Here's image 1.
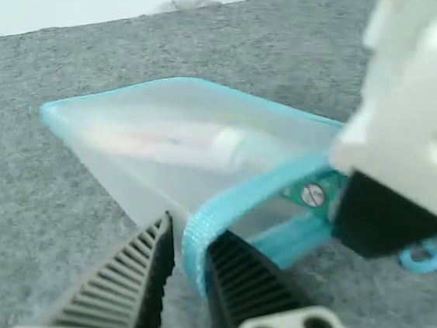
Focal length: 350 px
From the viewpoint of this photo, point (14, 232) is 22.7 centimeters away.
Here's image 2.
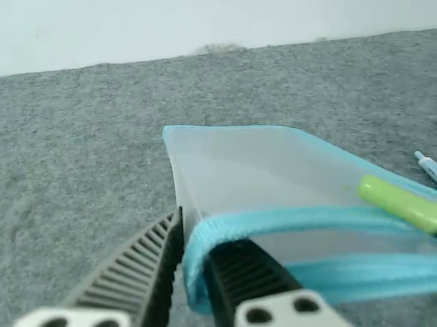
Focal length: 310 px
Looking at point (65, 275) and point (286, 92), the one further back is point (286, 92).
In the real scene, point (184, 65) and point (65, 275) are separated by 30.2 centimeters, point to point.
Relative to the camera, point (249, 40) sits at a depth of 45.0 centimeters.
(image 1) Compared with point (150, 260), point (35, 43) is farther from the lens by 28.4 centimeters.
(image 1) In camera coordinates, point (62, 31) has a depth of 39.9 centimeters.
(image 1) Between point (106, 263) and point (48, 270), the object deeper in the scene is point (48, 270).
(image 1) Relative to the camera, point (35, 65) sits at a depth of 35.6 centimeters.
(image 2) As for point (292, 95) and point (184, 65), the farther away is point (184, 65).
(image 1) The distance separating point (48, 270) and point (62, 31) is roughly 29.5 centimeters.
